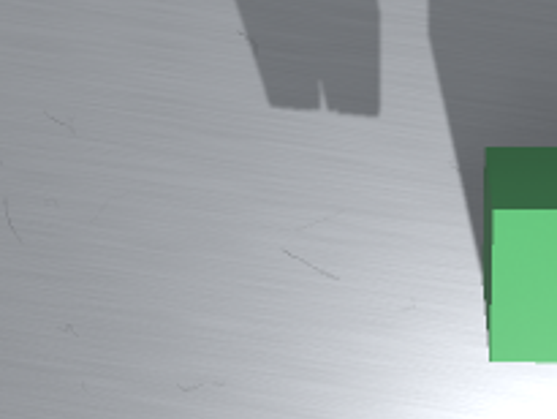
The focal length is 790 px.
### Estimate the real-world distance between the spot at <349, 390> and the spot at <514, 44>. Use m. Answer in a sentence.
That's roughly 0.072 m.

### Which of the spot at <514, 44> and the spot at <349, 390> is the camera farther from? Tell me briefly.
Probably the spot at <349, 390>.

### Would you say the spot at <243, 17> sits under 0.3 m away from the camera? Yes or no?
yes

